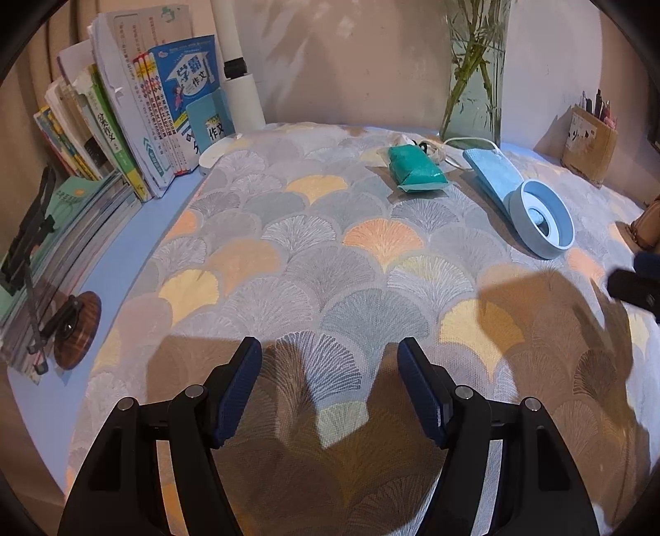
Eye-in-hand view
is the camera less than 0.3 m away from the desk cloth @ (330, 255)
Yes
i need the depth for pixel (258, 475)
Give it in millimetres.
86 mm
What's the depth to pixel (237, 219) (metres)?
0.201 m
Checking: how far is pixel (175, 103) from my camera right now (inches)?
9.3 in
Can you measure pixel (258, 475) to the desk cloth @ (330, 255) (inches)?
5.3 in
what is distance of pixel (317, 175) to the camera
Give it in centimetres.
23.3 cm
